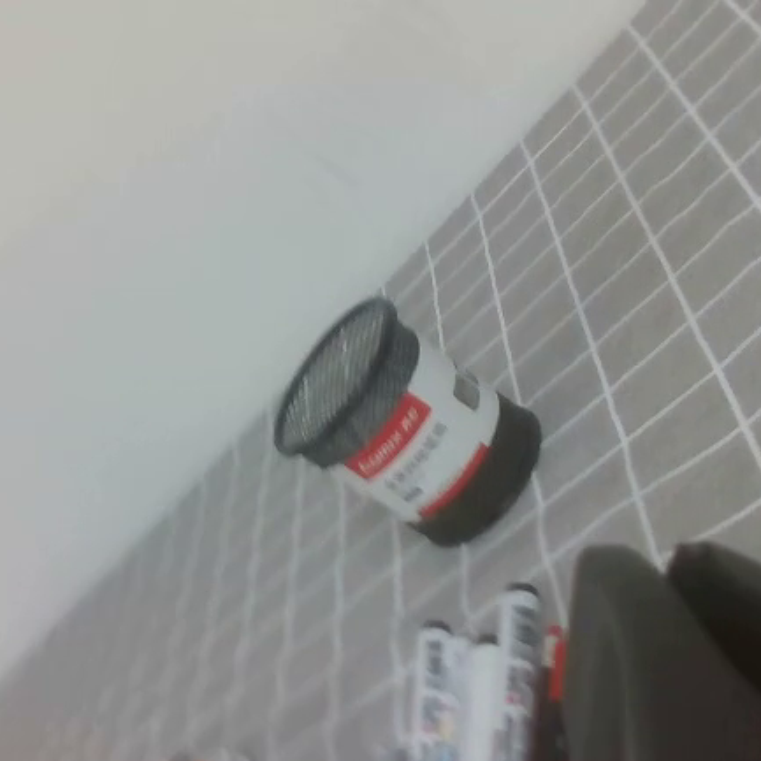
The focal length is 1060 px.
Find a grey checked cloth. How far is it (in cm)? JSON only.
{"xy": [681, 283], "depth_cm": 48.0}
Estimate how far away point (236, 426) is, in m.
0.933
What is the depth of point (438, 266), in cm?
74.2
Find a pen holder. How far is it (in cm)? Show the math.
Position in the image: (412, 433)
Opposite edges: (308, 356), (507, 510)
Apparent span = √((507 - 308)² + (510 - 356)²) = 252 px
True span ≈ 12.6 cm
Distance from the camera = focal length × true span / apparent span = 1060 × 12.6 / 252 = 53.0 cm
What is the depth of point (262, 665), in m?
0.636
